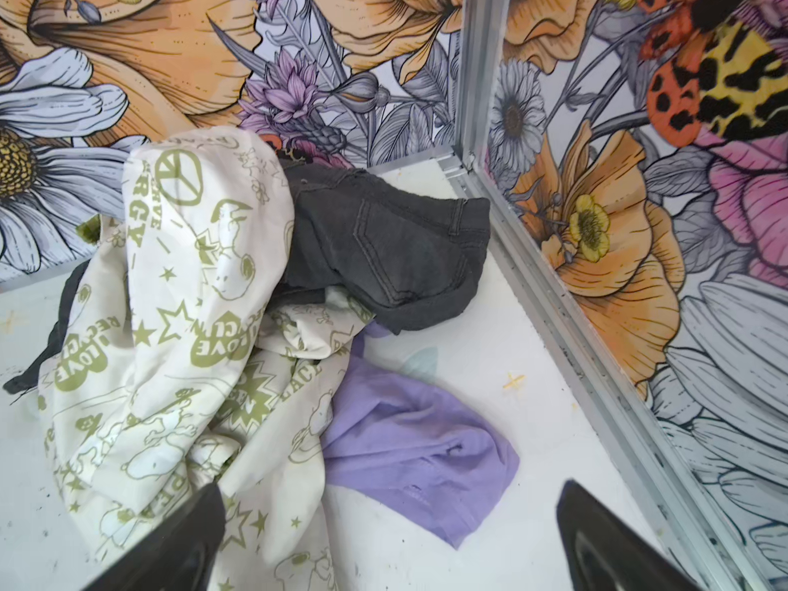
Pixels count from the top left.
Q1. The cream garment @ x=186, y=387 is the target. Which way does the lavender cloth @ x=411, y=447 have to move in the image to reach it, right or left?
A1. left

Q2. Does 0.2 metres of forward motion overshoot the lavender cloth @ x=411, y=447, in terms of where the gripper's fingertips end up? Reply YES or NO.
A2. YES

